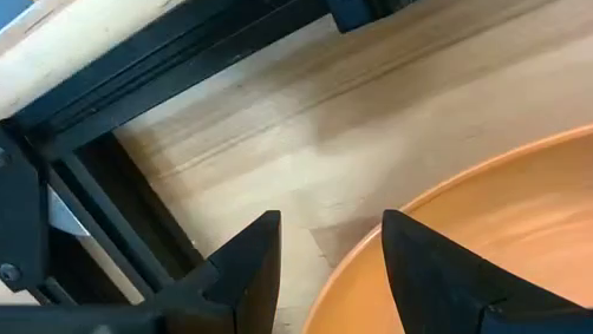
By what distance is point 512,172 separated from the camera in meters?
0.119

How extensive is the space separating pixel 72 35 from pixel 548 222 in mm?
169

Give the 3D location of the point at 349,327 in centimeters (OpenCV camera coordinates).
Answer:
(2.1, 6.4, 15.3)

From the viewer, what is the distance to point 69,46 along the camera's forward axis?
0.127 metres

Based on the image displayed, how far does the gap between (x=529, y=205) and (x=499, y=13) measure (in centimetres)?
6.3

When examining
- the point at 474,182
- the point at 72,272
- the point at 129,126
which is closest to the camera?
the point at 474,182

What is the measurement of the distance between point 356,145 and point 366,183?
0.015 meters

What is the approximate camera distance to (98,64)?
4.41 inches

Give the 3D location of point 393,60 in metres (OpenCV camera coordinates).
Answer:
(0.029, -0.031, 0.112)

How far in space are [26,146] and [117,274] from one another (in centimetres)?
6.9

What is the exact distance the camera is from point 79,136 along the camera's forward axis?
0.127 m

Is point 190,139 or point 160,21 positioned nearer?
point 160,21

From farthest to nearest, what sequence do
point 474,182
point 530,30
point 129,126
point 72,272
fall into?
point 72,272 → point 129,126 → point 474,182 → point 530,30

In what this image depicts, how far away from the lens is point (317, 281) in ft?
0.516

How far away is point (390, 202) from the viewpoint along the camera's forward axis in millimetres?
134

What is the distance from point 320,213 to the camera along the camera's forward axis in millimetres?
142

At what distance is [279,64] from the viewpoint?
0.394 ft

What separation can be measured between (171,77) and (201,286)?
70 millimetres

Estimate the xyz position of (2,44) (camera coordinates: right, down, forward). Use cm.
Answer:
(-10.2, -4.3, 13.3)

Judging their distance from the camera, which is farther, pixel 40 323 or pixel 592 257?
pixel 592 257

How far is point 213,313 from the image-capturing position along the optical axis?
49 mm

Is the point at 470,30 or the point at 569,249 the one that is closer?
the point at 470,30

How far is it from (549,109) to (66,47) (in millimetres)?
153
